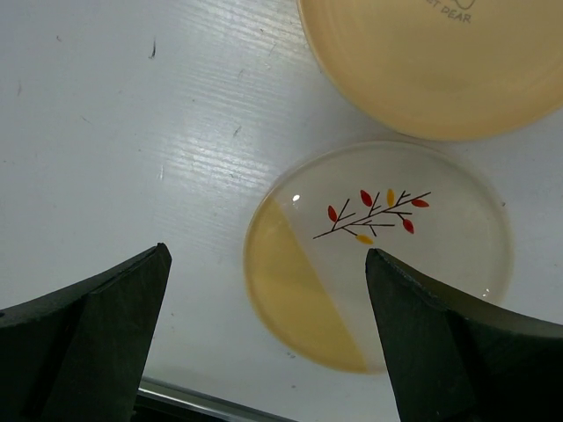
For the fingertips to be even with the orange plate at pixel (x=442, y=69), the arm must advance fourteen centimetres.
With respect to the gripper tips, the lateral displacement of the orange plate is eleven centimetres to the right.
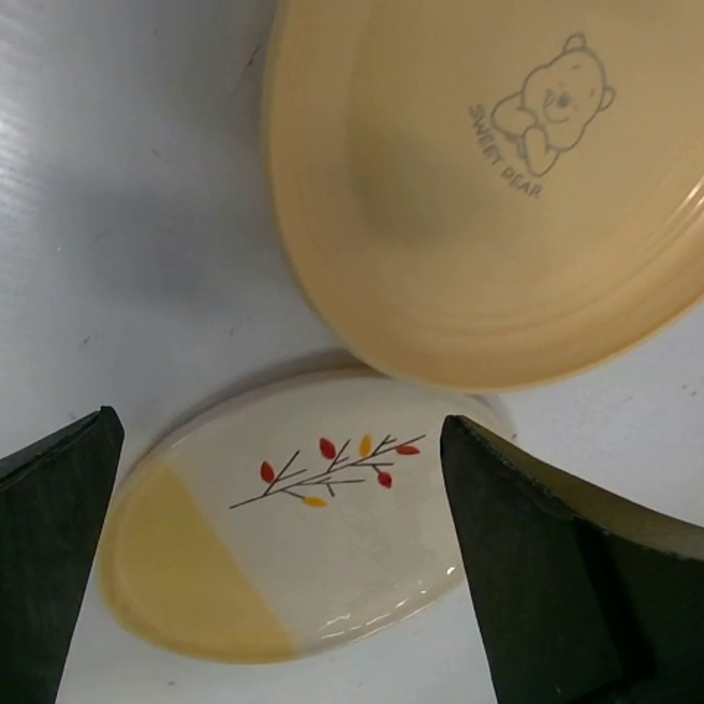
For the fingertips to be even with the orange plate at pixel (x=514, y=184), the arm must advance nine centimetres.
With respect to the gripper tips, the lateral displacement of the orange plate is eight centimetres to the right.
